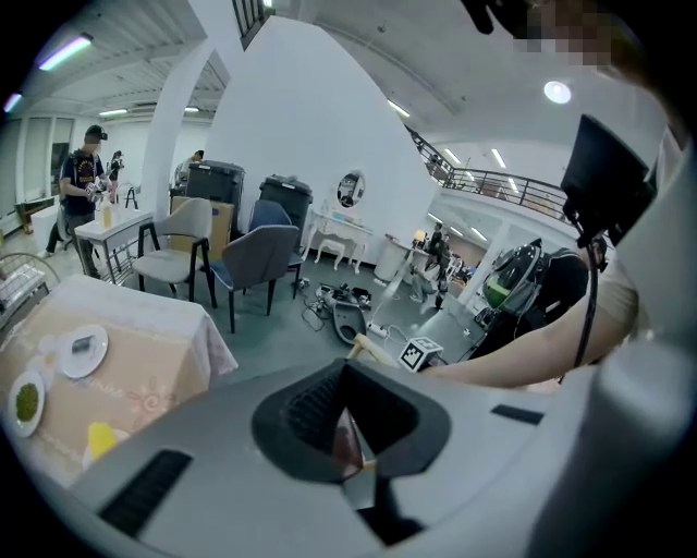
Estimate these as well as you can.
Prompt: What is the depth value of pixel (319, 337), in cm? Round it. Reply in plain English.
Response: Measured from the camera, pixel (319, 337) is 130 centimeters away.

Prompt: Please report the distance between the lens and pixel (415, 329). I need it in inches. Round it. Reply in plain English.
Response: In camera coordinates, pixel (415, 329) has a depth of 76 inches.

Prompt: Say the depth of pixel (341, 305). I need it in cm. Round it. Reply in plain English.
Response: Measured from the camera, pixel (341, 305) is 158 centimeters away.

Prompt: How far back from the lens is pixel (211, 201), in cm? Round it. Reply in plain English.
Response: In this image, the depth of pixel (211, 201) is roughly 129 centimeters.

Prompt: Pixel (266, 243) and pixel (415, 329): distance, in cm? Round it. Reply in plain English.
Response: A string stretched from pixel (266, 243) to pixel (415, 329) would measure 191 centimeters.

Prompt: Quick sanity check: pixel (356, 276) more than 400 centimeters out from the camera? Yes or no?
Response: no

